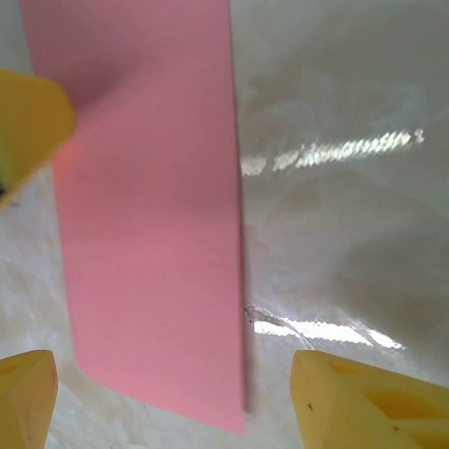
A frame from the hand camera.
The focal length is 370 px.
Do you know how far the fingertips are from the pink paper sheet at x=146, y=172 (m)? Format: JSON

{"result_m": 0.073}

